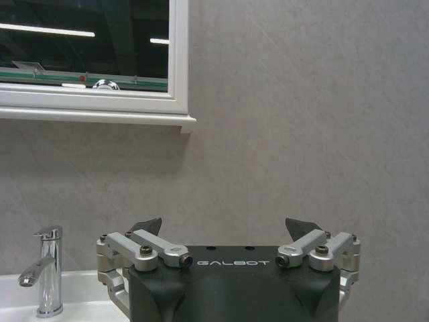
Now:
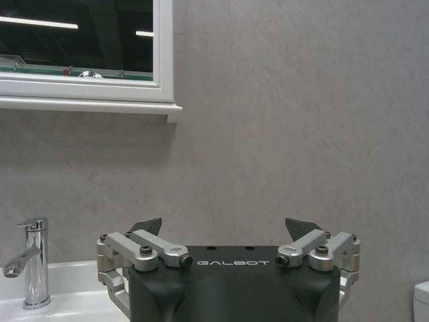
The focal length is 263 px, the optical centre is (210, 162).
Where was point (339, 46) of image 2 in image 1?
[355, 56]
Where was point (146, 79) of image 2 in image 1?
[161, 90]
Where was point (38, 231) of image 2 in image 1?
[53, 240]
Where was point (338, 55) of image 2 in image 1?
[354, 65]
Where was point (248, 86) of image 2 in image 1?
[262, 96]
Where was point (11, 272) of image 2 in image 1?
[27, 281]
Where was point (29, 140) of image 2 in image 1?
[46, 149]
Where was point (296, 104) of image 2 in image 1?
[311, 115]
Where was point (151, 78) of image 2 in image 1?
[166, 89]
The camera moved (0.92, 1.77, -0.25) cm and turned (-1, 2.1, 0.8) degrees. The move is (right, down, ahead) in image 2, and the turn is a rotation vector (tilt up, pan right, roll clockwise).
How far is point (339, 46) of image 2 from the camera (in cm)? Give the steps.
Match in image 1: (355, 56)
Lens distortion: small
With the camera's turn undone = (355, 56) rotated by (1, -2.1, -0.8) degrees = (342, 51)
Shift in y = 51 − 46 = 5 px, too small to triangulate
Depth ≈ 86.6 cm
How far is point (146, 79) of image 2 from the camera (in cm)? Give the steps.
Match in image 1: (161, 90)
Lens distortion: small
With the camera's turn undone = (161, 90) rotated by (1, -2.1, -0.8) degrees = (150, 85)
Shift in y = 85 − 79 = 6 px, too small to triangulate
Depth ≈ 64.2 cm
